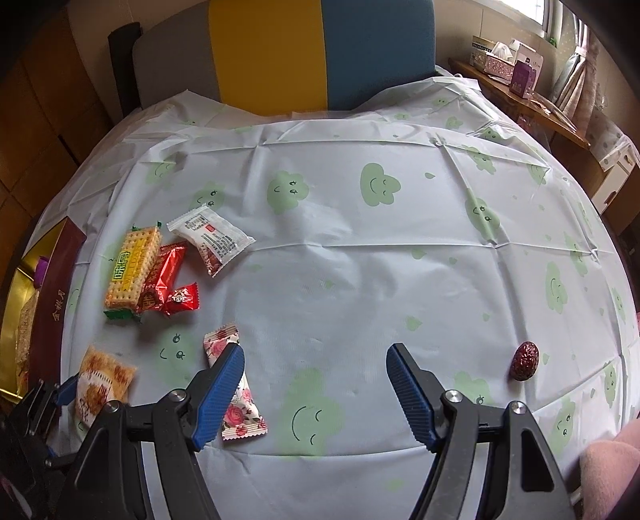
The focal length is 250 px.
**Tell me the distance from the camera to the point at (342, 71). In millimeters, please. Answer in JSON.**
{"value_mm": 578}

**Q: distance between the point at (191, 262) and the point at (342, 71) (millimeters)? Answer in JSON.**
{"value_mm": 776}

**Say whether the point at (447, 115) sits closer to the lens than the point at (340, 477) does. Answer in JSON.**
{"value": false}

**Estimate the extra distance from the camera to the point at (197, 121) compared with the point at (327, 240). In millimeters, please. Answer in JSON.**
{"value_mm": 323}

**Check whether the distance from the camera to the point at (191, 262) is below 150 mm. Answer in JSON.**
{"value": false}

**What is the distance between the camera and the point at (491, 339) (millimeters)? Answer in JSON.**
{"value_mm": 162}

**Estimate the real-world distance between the point at (447, 115) and the point at (340, 477). In millimeters, please. Answer in JSON.**
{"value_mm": 720}

**Please estimate how far the point at (327, 240) lies from the point at (197, 121). In millimeters, please. Answer in JSON.**
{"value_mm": 634}

